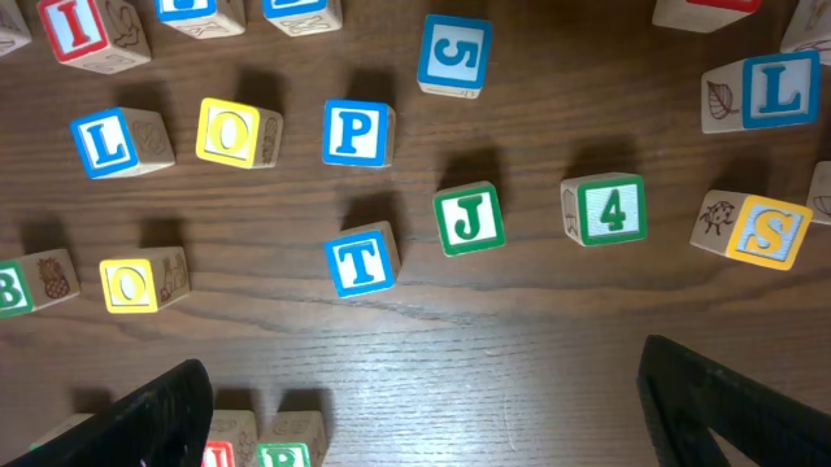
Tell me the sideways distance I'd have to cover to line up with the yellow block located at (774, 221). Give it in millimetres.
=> Roughly 163 millimetres to the right for the yellow block located at (774, 221).
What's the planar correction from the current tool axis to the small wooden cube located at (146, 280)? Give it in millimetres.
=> The alignment correction needed for the small wooden cube located at (146, 280) in the gripper's frame is 141 millimetres to the left and 45 millimetres down.
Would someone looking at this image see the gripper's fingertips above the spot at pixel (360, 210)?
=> No.
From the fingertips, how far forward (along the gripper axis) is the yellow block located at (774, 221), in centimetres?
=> About 10.2 centimetres, forward only.
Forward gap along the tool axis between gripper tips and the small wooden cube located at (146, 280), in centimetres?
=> Something like 11.8 centimetres.
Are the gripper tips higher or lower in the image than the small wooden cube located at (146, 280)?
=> The gripper tips are lower in the image.
